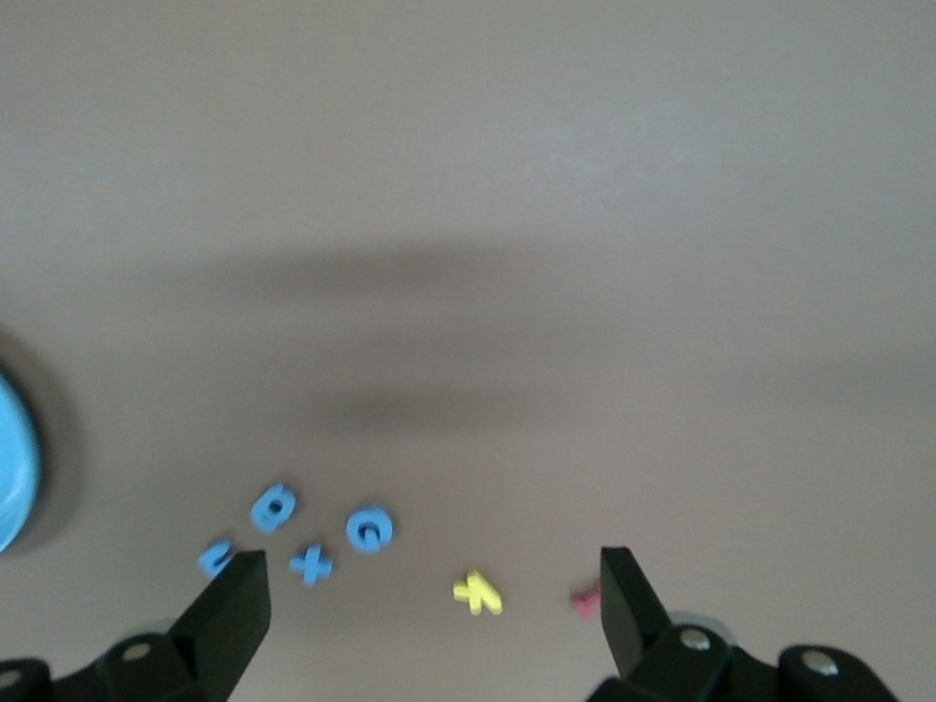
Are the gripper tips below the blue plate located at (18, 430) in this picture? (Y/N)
Y
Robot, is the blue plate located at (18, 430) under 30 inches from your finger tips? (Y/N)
Y
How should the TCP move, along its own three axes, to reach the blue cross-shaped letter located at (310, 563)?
left by 4.1 inches / down by 4.7 inches / forward by 9.2 inches
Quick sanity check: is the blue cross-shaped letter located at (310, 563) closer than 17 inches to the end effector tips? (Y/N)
Y
